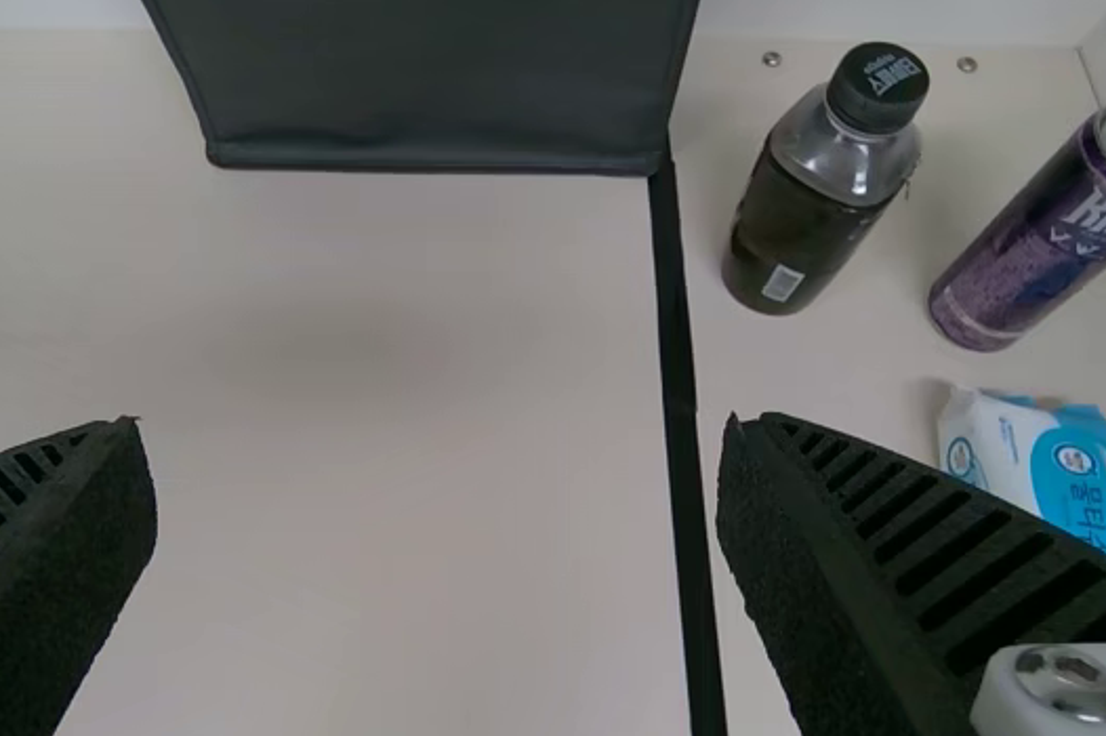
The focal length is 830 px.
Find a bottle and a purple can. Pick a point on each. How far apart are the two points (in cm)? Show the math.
Bottle: pixel (842, 154), depth: about 38.3 cm
Purple can: pixel (1094, 202), depth: about 37.3 cm
Gap across the image: about 11.5 cm
Depth gap = 38.3 - 37.3 = 1.0 cm
Distance = sqrt(gap across the image^2 + depth gap^2) = sqrt(11.5^2 + 1.0^2) = 11.5 cm
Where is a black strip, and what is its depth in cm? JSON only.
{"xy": [669, 261], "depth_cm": 51.6}
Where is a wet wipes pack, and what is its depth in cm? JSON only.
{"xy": [1056, 461], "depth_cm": 41.0}
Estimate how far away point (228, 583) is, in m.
0.427
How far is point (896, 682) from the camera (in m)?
0.068
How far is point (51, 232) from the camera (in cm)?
51.6
